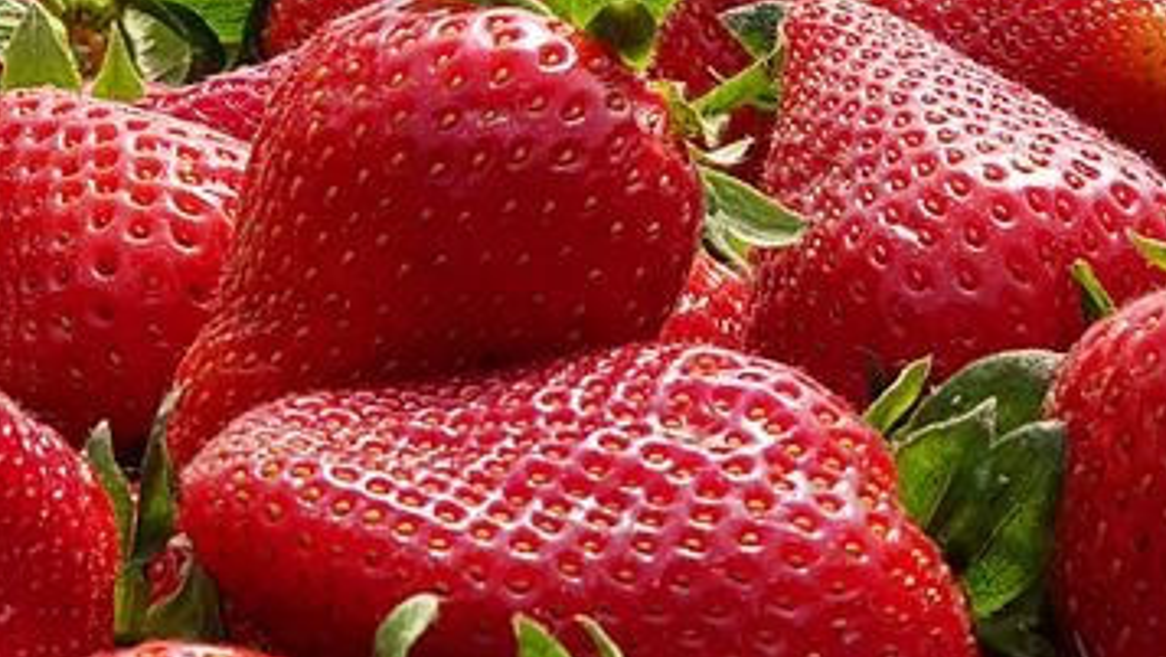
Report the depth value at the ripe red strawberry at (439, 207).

Looks like 28.8 centimeters.

